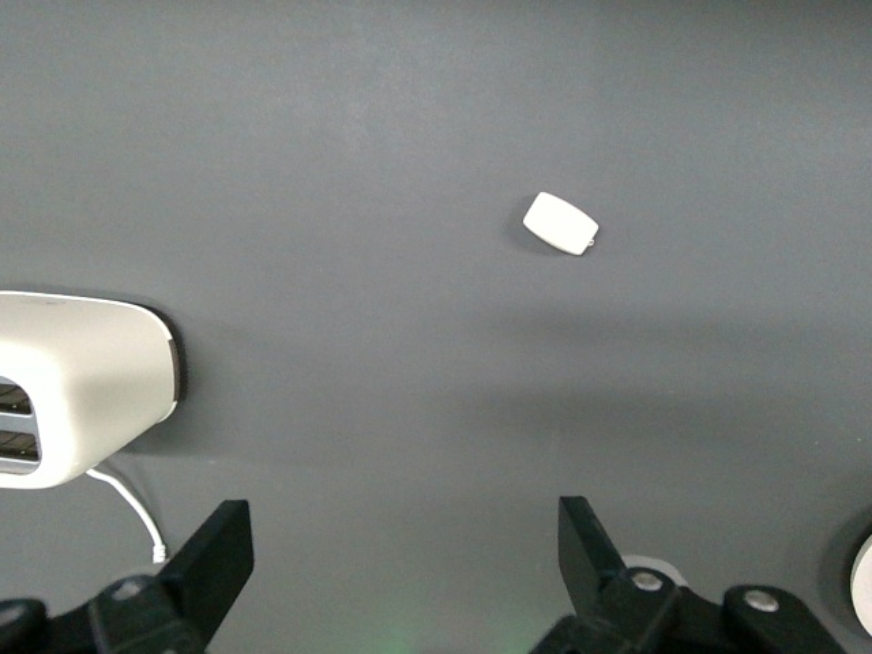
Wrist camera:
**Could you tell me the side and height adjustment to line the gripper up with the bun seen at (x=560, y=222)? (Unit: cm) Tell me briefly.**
Jog 11.8 centimeters to the right and 13.3 centimeters up.

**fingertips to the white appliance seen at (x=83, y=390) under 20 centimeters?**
No.

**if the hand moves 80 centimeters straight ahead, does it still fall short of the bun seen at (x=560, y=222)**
No.

